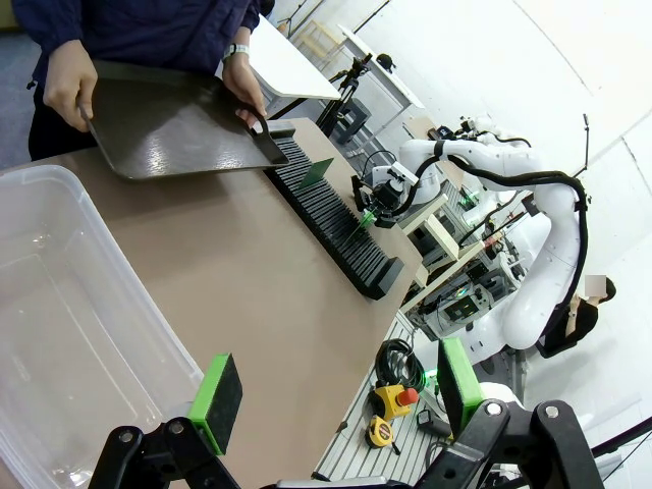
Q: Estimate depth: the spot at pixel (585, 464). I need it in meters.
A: About 0.064 m
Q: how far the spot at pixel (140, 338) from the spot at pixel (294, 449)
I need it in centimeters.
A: About 26.5 cm
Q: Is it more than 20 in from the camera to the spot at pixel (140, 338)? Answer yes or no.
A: No
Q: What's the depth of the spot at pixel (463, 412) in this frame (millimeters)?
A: About 98 mm
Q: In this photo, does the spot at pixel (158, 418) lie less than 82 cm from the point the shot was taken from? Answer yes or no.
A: Yes
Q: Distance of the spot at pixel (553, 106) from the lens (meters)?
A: About 2.701 m
